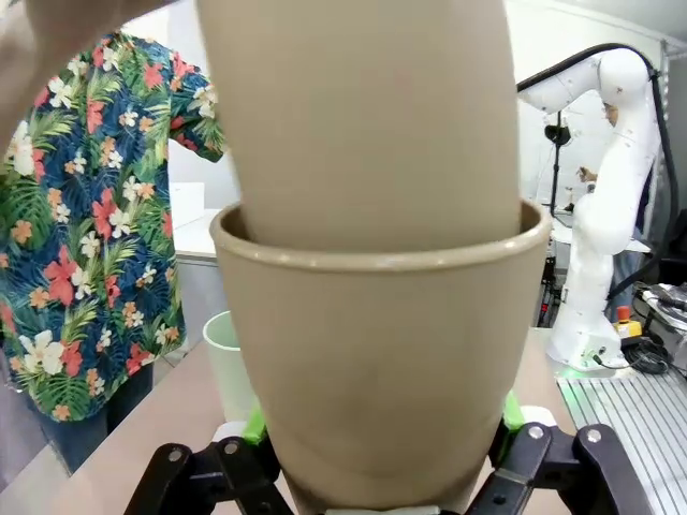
lens-to-spot at x=101, y=294 distance: 51.5 centimeters
nearer item, the spot at x=408, y=192 vs the spot at x=309, y=472: The spot at x=408, y=192
the spot at x=309, y=472 → the spot at x=101, y=294 length: 56.3 centimeters
est. distance the spot at x=364, y=37 to the spot at x=479, y=192: 3.2 centimeters
the spot at x=479, y=192 camera depth: 6.4 centimeters
lens-to-spot at x=413, y=343 distance: 6.4 centimeters
the spot at x=364, y=37 depth (from camera): 5.1 centimeters
depth reading for the spot at x=333, y=100: 5.6 centimeters
